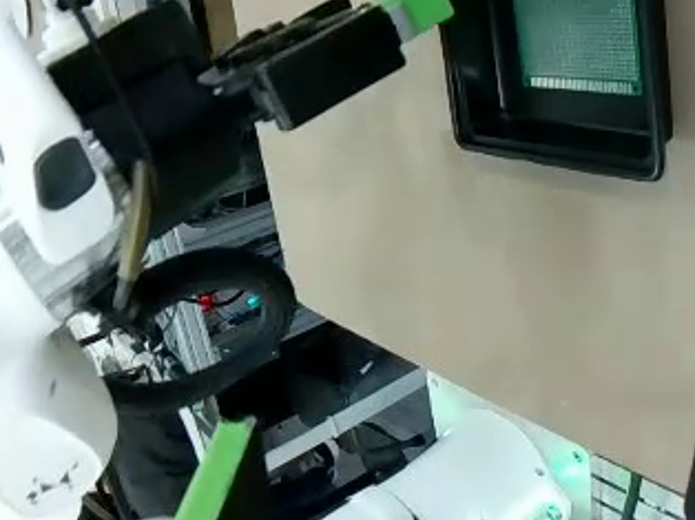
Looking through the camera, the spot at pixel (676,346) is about 0.390 m away.
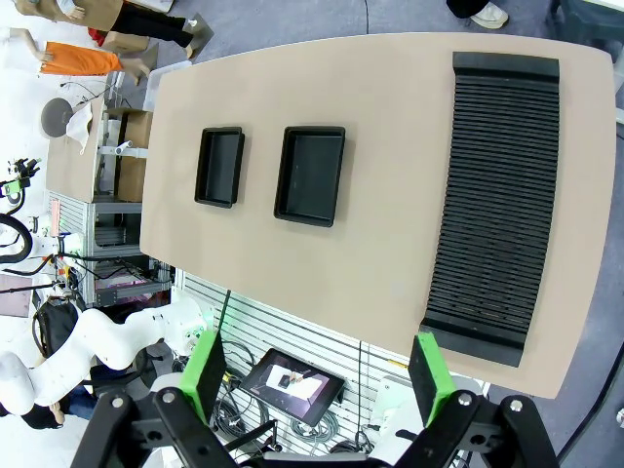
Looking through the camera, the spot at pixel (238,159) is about 0.775 m away.
